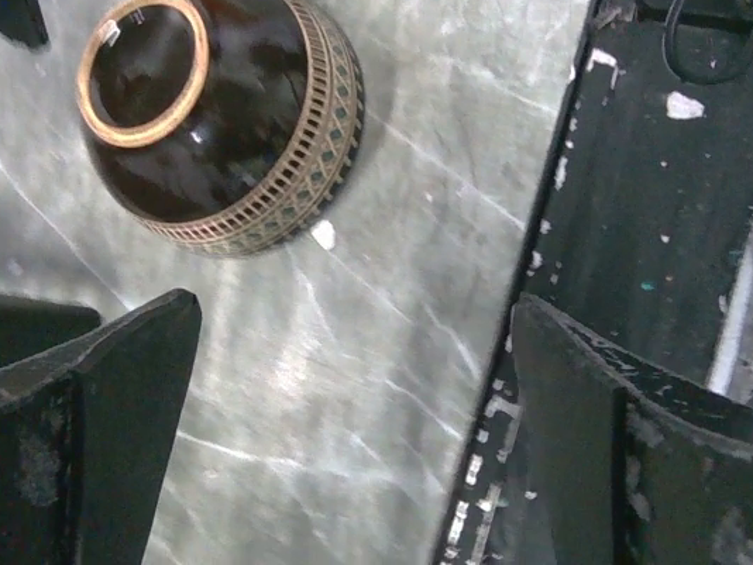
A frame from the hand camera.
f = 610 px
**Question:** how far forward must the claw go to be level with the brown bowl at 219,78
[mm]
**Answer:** 78

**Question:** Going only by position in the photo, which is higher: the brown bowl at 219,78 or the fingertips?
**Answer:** the brown bowl at 219,78

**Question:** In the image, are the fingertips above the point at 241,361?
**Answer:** yes

